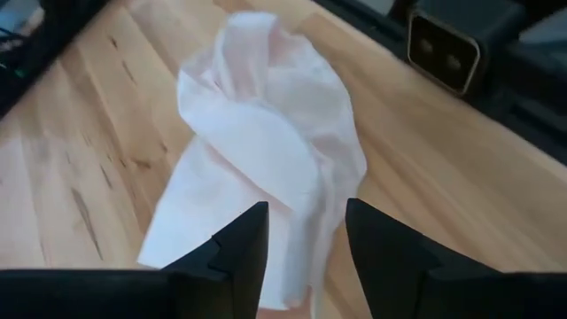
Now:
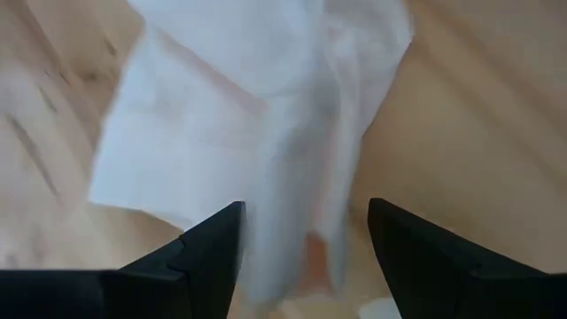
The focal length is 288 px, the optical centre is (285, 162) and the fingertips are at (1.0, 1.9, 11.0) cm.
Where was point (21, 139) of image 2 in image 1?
[81, 210]
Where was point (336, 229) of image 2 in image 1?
[317, 285]
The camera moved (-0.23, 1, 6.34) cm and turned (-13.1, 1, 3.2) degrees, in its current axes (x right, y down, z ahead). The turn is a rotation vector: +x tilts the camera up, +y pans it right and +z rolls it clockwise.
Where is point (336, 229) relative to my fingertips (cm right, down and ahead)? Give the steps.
Same point in image 1: (317, 285)
Lens distortion: small
Corrected for the turn = (317, 285) rotated by (13.1, -1, -3.2) degrees = (315, 211)
Parallax in x = 315 − 336 = -21 px
Pixels from centre = 315 − 285 = 30 px
Depth = (focal length × move right − pixels from centre × move ahead) / parallax = (288 × (-0.23) − 30 × 6.34) / (-21) = (-66.24 − 190.2) / (-21) = -256.44 / (-21) = 12.2 cm
Right of the camera = (x − centre x) × depth / focal length = (336 − 285) × 12.2 / 288 = 2.2 cm
Down from the camera = (y − centre y) × depth / focal length = (229 − 162) × 12.2 / 288 = 2.8 cm
Offset = (right, down, depth) − fingertips = (2.2, 2.8, 12.2) − (1.0, 1.9, 11.0) = (1.2, 0.9, 1.2) cm
Would closing now pinch that exact spot? maybe
